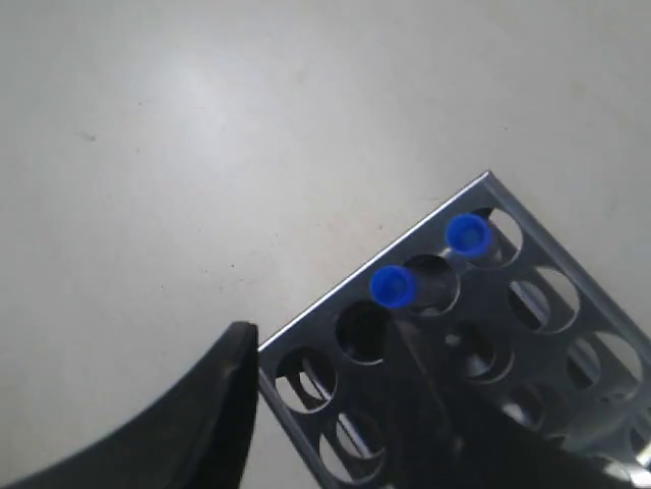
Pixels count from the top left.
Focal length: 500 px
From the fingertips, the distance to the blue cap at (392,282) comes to 3.1 centimetres.
